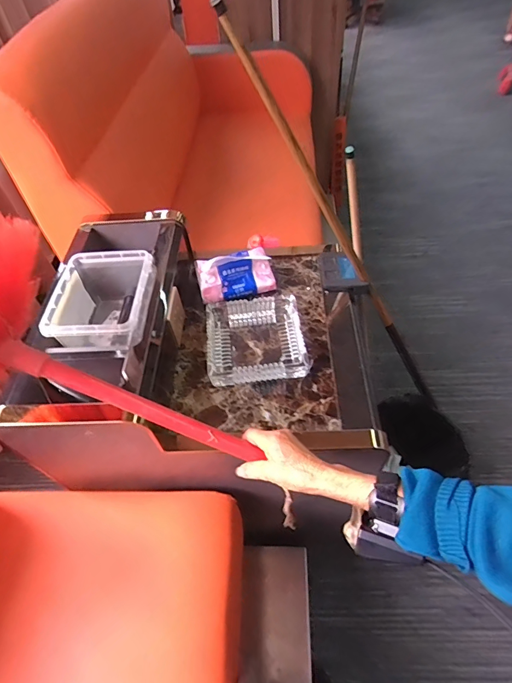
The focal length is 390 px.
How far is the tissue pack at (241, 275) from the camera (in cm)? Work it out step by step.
Opposite edges: (199, 284), (272, 268)
Actual size ≈ 15.0 cm
Size in pixels = sqrt((272 - 199)^2 + (284 - 268)^2) = 75 px
Distance from the camera = focal length * actual size / size in pixels = 390 * 15.0 / 75 = 78.0 cm
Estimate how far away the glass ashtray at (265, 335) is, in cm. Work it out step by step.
Opposite edges: (206, 360), (311, 360)
Actual size ≈ 19.3 cm
Size in pixels = 311 - 206 = 105 px
Distance from the camera = focal length * actual size / size in pixels = 390 * 19.3 / 105 = 71.7 cm
